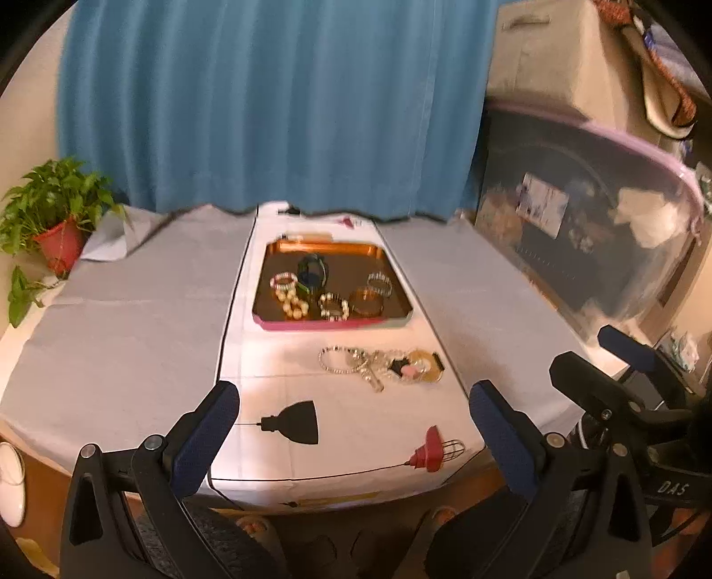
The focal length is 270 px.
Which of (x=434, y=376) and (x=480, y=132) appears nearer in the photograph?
(x=434, y=376)

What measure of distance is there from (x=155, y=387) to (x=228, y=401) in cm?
28.2

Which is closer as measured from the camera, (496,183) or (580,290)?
(580,290)

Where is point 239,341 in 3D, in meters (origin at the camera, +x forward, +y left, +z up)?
(0.360, 0.161, -0.055)

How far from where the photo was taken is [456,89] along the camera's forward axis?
53.1 cm

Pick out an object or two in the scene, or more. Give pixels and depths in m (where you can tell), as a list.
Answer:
- white runner (312, 428): 0.279 m
- potted plant (54, 209)
- table (111, 321)
- copper tray (396, 285): 0.497 m
- clear storage bin (579, 241)
- blue curtain (267, 103): 0.527 m

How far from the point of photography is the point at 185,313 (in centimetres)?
38.5

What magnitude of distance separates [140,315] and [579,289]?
86.4 centimetres

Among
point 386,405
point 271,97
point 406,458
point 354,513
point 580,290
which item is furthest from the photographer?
point 354,513

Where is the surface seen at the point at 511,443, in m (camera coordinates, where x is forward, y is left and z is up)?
(0.071, -0.052, -0.047)

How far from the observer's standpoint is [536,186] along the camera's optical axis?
0.519 metres

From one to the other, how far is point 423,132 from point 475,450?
68.1cm

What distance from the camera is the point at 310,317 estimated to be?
0.414 m

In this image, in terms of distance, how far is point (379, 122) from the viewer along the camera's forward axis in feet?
1.833

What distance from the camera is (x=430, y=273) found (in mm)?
563

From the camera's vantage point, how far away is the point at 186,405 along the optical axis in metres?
0.269

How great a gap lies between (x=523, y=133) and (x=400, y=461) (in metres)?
0.759

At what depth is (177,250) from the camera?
0.526 m
